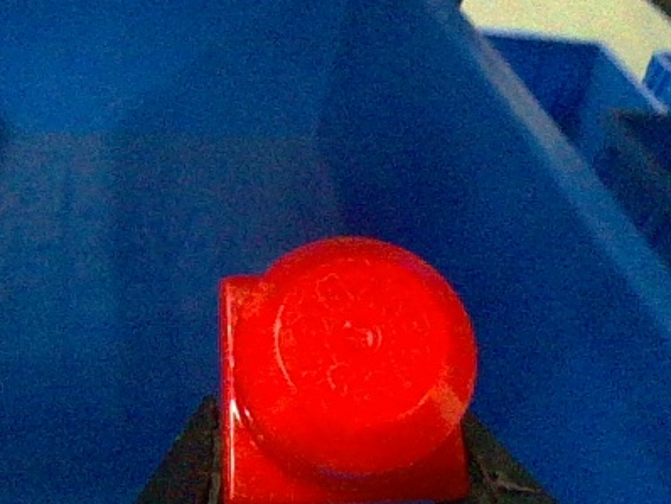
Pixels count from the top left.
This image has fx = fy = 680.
which of the red block seen at x=343, y=373 and the spot at pixel x=134, y=326 does the camera see from farther away
=> spot at pixel x=134, y=326
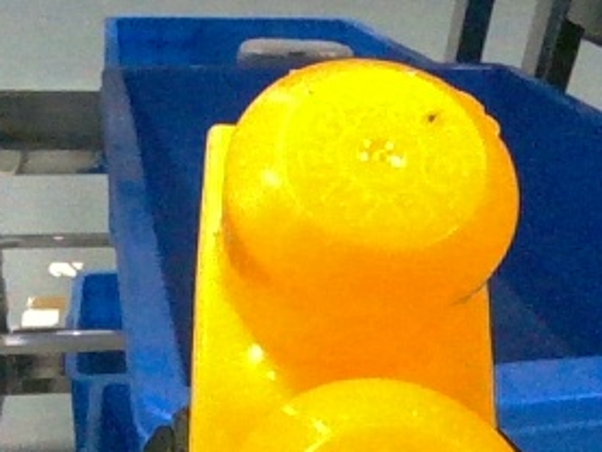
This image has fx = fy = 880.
which of the spot at pixel x=124, y=259 and the orange-yellow block seen at x=364, y=440 does the camera see from farther away
=> spot at pixel x=124, y=259
